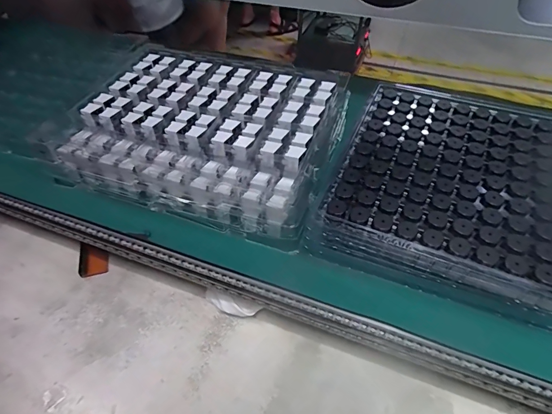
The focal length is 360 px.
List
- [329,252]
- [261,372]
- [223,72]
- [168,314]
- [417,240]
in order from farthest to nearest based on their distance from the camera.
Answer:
[223,72] > [168,314] > [261,372] > [329,252] > [417,240]

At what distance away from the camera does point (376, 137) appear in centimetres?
47.2

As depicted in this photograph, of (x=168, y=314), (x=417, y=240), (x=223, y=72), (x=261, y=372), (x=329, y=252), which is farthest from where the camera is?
(x=223, y=72)

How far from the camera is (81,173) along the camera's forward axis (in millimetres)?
468

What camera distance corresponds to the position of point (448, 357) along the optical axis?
36.5cm

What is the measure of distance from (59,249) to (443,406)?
58.2 centimetres

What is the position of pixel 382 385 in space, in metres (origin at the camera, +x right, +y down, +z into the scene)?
(0.130, 0.219, 0.437)

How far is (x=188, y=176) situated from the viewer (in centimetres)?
44.8

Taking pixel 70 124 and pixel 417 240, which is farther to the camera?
pixel 70 124

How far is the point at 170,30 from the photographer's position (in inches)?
47.77

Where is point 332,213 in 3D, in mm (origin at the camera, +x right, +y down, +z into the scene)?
(62, 7, 392)

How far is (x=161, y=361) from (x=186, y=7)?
1232mm

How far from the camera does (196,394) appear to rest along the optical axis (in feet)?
1.425

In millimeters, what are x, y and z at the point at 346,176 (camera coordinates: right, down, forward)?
(84, -36, 429)

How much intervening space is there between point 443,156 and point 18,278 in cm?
63.3

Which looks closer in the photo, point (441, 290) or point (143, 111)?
point (441, 290)

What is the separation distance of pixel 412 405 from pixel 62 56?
2.958 ft

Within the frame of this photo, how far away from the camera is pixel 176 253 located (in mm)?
443

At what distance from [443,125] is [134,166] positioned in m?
0.416

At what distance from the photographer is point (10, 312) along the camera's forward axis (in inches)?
19.99

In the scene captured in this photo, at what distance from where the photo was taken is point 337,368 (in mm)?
449

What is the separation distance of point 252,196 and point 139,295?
0.241m
